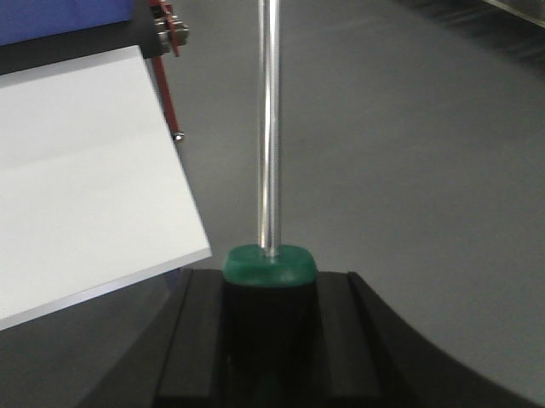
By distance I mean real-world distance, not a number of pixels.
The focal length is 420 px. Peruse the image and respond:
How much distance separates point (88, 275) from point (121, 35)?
2.291ft

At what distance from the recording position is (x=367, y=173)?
174.5 cm

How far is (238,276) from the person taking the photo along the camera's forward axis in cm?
10.6

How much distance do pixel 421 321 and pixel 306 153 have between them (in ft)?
2.842

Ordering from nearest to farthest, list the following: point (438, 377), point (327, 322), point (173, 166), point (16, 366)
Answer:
point (438, 377)
point (327, 322)
point (173, 166)
point (16, 366)

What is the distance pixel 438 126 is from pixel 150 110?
4.940 ft

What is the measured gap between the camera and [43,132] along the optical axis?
80.7cm

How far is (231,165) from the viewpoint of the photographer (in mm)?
1847

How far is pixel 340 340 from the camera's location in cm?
8.4

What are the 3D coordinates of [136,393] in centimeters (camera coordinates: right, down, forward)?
(-2.1, 3.2, 6.7)

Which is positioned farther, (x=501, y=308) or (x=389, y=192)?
(x=389, y=192)

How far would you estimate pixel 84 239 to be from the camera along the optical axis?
599mm

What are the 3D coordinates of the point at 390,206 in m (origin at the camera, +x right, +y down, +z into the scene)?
(0.451, 0.066, 1.609)

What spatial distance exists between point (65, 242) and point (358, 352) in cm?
60.2

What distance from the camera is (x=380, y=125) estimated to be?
1981 millimetres

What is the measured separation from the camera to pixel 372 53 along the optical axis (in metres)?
2.487

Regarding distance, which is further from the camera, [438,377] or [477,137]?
[477,137]

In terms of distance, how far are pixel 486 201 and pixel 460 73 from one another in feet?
3.145

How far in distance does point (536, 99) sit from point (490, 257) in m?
1.073

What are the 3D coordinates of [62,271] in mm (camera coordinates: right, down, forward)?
(-275, 109, 561)

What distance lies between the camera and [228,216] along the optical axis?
64.46 inches

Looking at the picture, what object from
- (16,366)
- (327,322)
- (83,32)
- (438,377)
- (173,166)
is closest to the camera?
(438,377)

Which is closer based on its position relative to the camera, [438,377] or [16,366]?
[438,377]
